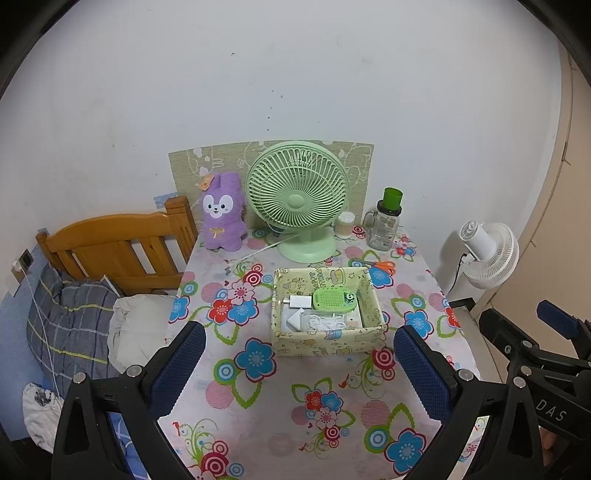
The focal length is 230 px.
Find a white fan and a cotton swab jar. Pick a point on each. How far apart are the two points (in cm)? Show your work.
White fan: pixel (488, 251), depth ≈ 65.0 cm
Cotton swab jar: pixel (345, 224), depth ≈ 66.9 cm
Difference in the image plane ≈ 59.5 cm
Depth difference = 66.9 − 65.0 = 1.9 cm
Straight-line distance = √(difference in the image plane² + depth difference²) = √(59.5² + 1.9²) = 59.5 cm
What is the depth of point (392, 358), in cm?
41.3
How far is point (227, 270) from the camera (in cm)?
59.8
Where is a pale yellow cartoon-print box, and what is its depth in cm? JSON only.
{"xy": [329, 342], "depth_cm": 37.1}
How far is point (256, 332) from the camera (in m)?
0.464
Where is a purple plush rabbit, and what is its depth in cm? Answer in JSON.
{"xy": [224, 212], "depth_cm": 59.2}
